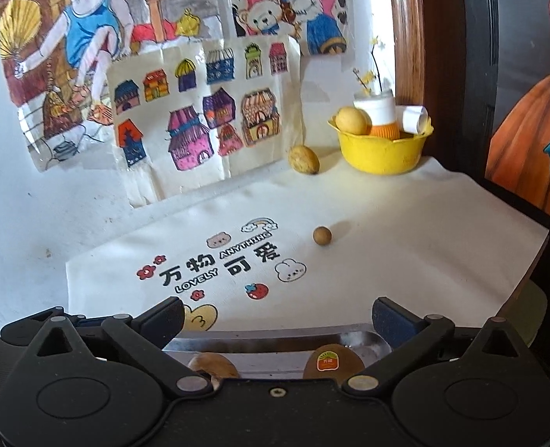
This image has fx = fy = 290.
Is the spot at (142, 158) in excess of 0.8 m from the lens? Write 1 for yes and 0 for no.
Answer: 0
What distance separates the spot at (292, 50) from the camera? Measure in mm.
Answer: 493 mm.
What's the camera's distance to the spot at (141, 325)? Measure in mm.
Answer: 91 mm.
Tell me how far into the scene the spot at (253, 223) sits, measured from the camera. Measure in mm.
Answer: 488 mm.
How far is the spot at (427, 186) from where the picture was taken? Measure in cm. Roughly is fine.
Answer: 51 cm.
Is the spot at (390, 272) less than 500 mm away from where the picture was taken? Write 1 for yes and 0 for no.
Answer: 1
